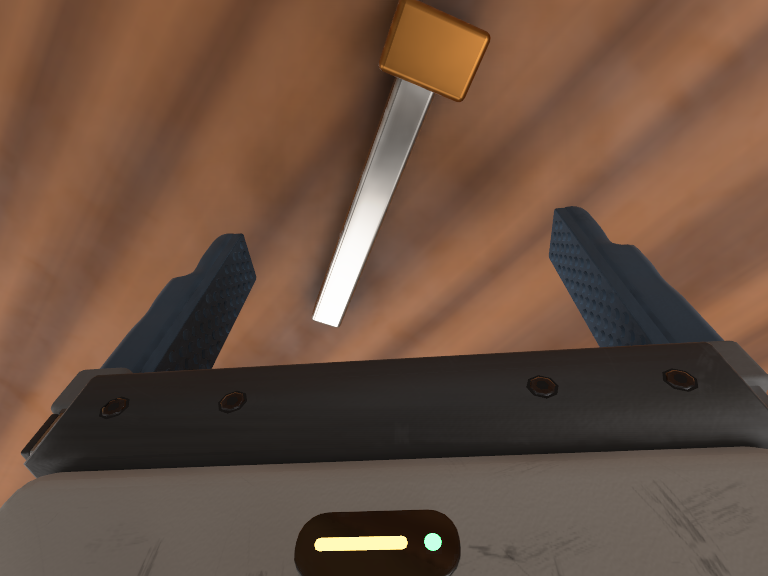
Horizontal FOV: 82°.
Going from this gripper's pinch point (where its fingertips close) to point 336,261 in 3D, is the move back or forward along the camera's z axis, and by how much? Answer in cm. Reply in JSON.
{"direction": "forward", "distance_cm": 2.0}

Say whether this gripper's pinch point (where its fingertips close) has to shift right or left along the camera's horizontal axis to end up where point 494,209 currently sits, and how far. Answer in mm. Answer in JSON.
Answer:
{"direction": "right", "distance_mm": 41}

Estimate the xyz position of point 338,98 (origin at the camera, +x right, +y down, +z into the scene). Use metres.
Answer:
(-0.017, -0.069, 0.161)

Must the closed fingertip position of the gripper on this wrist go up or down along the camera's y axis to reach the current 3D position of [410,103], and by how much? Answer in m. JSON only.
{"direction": "up", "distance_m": 0.046}

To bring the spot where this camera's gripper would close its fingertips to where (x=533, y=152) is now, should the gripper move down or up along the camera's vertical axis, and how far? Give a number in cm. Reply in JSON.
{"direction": "up", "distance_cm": 3.6}

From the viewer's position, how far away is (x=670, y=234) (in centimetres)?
18.7

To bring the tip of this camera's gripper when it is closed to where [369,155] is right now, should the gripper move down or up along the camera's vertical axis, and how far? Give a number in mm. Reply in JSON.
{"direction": "up", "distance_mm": 32}

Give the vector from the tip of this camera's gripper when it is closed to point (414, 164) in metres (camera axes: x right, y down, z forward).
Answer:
(0.007, -0.032, 0.010)

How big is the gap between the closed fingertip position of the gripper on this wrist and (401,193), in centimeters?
2.8

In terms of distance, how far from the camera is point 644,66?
0.152m

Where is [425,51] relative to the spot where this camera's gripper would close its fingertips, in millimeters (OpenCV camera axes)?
(7, -52, -36)

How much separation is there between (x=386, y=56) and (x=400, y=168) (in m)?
0.040

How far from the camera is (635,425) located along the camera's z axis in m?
0.062

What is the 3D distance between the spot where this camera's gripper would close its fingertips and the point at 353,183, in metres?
0.035

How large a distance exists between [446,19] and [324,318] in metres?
0.125

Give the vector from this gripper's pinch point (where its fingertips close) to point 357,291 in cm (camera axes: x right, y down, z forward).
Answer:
(-1.7, 1.8, 4.5)

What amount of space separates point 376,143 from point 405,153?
0.011m

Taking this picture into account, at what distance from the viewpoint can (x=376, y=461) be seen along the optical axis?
63 mm

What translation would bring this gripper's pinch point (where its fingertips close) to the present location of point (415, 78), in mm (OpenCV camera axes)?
(5, -46, -32)

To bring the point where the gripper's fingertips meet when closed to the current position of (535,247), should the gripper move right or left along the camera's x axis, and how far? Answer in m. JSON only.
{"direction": "right", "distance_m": 0.061}
